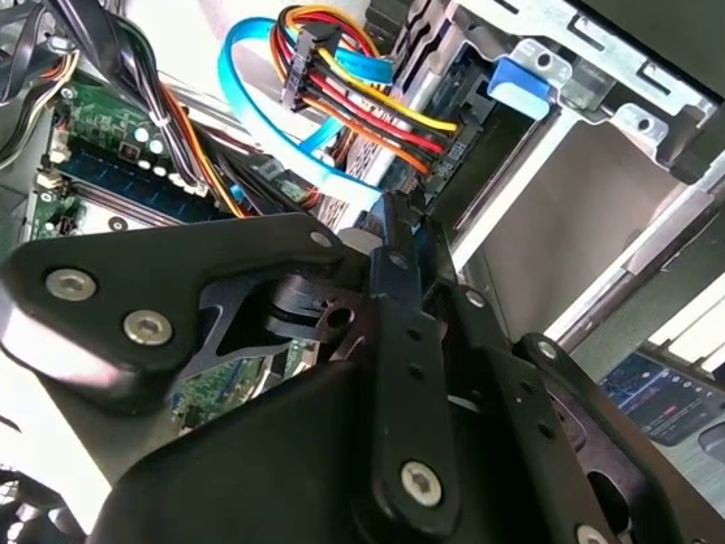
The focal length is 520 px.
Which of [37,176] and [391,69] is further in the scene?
[37,176]

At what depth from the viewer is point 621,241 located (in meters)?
0.182

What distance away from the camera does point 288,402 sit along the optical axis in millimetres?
75

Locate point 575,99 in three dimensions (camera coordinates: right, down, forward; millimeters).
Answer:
(61, -50, 146)

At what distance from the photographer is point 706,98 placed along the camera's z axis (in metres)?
0.129

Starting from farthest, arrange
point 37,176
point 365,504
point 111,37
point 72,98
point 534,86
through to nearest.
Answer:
point 37,176 > point 72,98 > point 111,37 > point 534,86 > point 365,504

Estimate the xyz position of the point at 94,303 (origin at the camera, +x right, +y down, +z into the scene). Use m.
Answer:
(-0.036, 0.004, 0.070)

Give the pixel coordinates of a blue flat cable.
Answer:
(229,73)

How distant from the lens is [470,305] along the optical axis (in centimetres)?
12.1

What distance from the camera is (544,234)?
245 millimetres

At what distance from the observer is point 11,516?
12.62 inches

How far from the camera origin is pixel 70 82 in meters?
0.279

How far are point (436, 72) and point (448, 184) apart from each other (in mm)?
34

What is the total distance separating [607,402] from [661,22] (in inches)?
3.41

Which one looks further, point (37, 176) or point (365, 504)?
point (37, 176)

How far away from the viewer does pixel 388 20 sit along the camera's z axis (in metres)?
0.252

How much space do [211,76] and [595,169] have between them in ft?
0.697

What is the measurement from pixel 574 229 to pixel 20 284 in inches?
8.20
